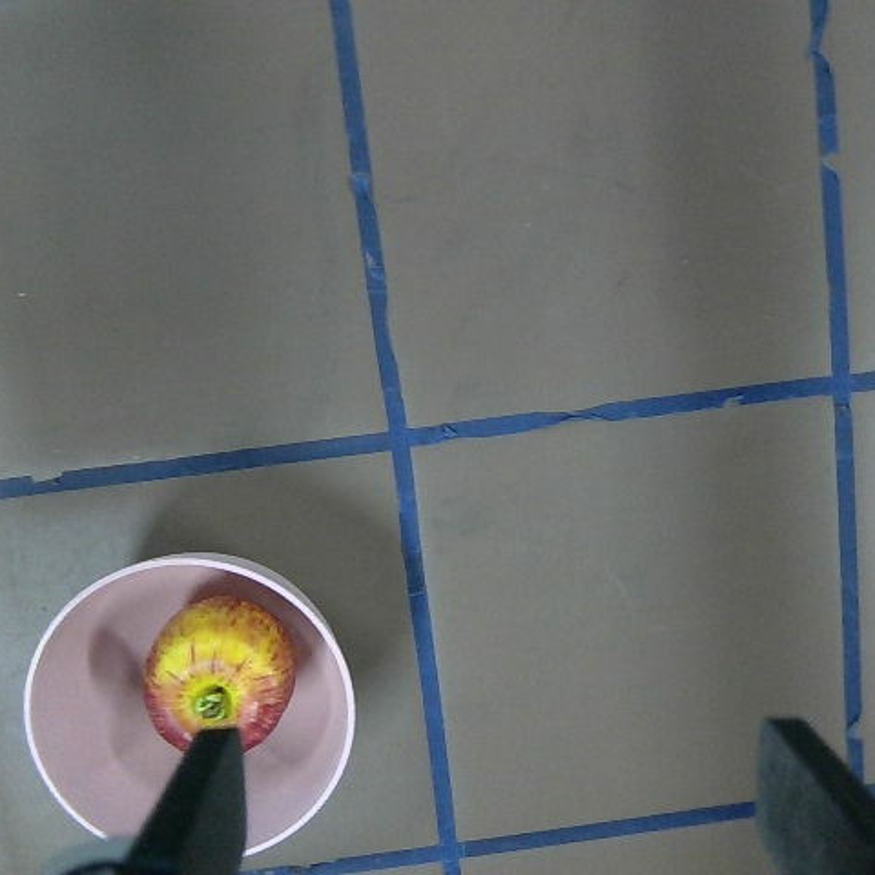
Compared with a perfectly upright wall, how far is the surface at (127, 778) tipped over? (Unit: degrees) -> 16°
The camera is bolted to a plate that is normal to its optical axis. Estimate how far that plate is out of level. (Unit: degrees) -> 10°
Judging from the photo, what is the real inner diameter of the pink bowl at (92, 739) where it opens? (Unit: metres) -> 0.14 metres
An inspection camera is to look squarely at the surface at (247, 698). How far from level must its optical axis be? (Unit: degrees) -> 77°
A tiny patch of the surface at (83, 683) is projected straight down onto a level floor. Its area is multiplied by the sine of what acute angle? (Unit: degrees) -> 30°
